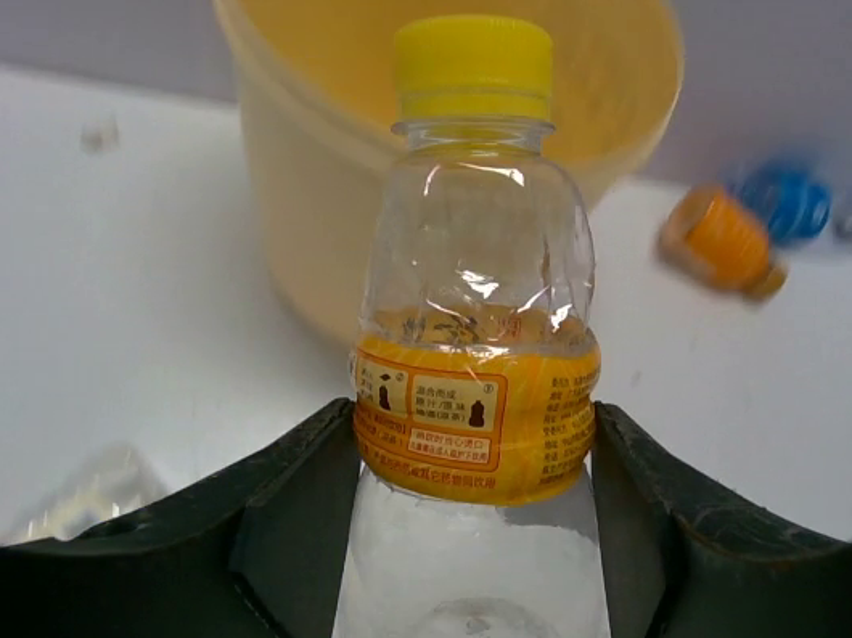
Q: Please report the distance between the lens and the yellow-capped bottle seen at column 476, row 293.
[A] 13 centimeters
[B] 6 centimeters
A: [A] 13 centimeters
